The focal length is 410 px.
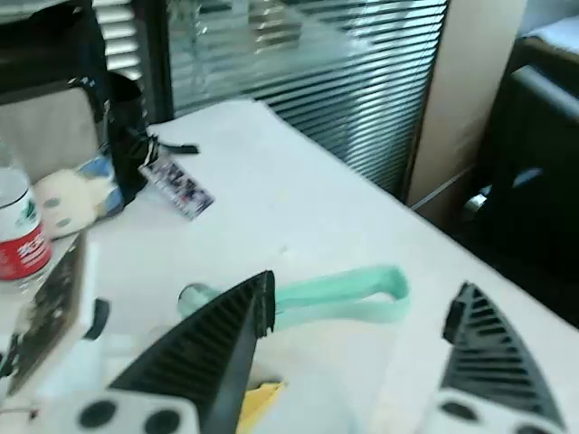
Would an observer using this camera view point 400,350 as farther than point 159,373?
Yes

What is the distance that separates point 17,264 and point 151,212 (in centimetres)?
16.0

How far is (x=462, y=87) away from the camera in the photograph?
116.9 cm

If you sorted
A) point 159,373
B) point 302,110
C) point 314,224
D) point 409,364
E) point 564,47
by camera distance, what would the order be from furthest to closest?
point 564,47 > point 302,110 > point 314,224 > point 409,364 > point 159,373

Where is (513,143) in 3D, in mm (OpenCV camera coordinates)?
(336, -115, 638)

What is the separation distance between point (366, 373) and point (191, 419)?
0.369 metres

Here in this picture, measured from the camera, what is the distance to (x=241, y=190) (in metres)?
0.584

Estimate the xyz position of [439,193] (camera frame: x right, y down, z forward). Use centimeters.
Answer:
(52.0, -8.8, 149.8)

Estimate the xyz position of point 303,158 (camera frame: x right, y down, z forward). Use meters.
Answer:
(0.010, -0.094, 0.654)

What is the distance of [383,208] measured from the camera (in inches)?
23.35

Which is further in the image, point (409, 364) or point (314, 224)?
point (314, 224)

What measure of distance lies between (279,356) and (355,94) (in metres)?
0.762

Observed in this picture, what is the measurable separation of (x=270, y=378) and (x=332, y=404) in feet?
0.207

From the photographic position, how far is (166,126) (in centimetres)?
67.6

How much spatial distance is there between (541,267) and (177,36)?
724 mm

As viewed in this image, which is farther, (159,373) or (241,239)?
(241,239)

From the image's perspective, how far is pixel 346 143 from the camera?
3.595 feet

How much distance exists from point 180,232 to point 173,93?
31.6cm

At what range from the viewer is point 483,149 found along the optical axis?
1523mm

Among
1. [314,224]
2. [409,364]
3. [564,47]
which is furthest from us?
[564,47]

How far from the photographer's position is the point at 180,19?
2.175ft

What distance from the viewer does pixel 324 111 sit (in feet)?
3.212

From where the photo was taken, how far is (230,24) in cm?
72.1
